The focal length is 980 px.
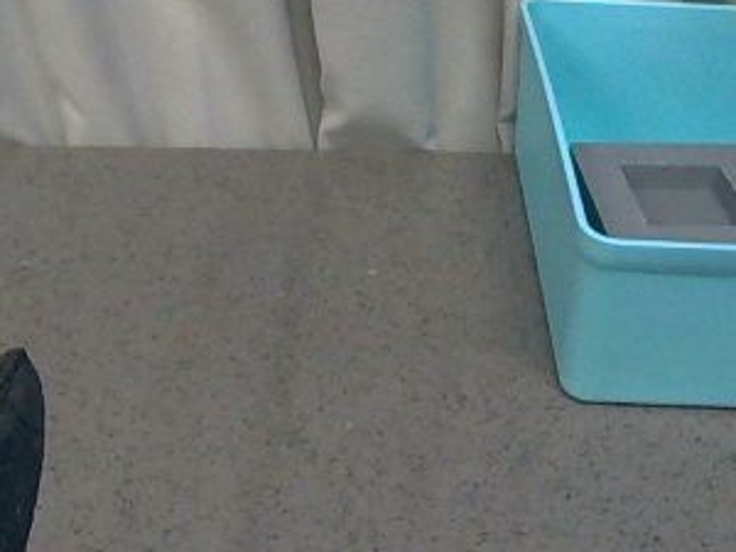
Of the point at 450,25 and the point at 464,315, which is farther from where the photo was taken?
the point at 450,25

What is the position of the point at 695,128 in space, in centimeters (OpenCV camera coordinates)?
(21.1, -9.5, 63.0)

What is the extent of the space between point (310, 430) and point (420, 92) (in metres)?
0.253

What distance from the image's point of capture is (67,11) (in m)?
0.572

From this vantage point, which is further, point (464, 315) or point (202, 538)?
point (464, 315)

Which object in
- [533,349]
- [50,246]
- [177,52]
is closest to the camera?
[533,349]

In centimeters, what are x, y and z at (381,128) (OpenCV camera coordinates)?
(0.8, -9.3, 61.5)

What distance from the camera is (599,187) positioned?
46.4 centimetres

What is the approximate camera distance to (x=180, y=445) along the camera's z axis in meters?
0.435

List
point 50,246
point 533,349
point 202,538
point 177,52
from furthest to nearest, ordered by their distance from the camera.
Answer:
point 177,52 > point 50,246 > point 533,349 > point 202,538

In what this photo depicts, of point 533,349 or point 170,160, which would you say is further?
point 170,160

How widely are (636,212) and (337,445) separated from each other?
171 mm

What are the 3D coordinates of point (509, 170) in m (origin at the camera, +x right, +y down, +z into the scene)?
(0.090, -0.068, 0.624)

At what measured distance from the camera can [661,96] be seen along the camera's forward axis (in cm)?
61.6

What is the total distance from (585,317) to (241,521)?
0.545 feet

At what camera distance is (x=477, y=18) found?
595 mm

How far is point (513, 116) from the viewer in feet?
2.043

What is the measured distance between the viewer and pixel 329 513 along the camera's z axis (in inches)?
16.11

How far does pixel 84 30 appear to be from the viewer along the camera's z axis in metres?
0.582

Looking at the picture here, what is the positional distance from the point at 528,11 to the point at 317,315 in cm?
21.7

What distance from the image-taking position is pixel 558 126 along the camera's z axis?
46.2 centimetres

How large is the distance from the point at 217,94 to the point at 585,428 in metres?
0.309

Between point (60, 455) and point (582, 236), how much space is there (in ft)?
0.790
